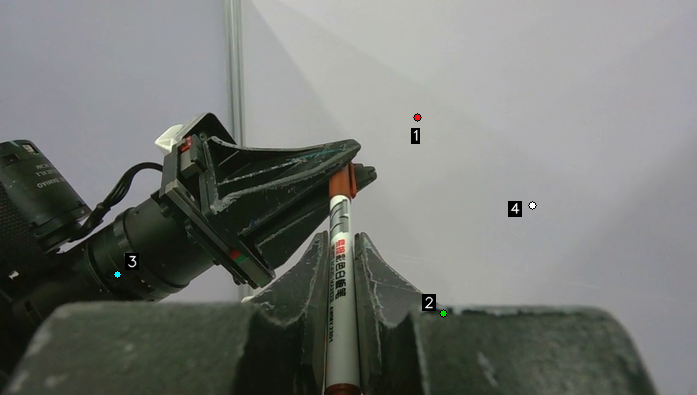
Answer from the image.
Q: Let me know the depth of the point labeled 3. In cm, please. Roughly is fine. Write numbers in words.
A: twenty-one centimetres
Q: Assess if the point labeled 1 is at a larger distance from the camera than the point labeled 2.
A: yes
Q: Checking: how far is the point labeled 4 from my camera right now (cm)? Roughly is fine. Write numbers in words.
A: sixty-seven centimetres
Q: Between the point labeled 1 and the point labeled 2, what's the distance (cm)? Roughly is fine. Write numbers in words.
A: seventy-five centimetres
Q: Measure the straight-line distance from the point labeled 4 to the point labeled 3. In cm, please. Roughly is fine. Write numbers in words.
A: sixty-seven centimetres
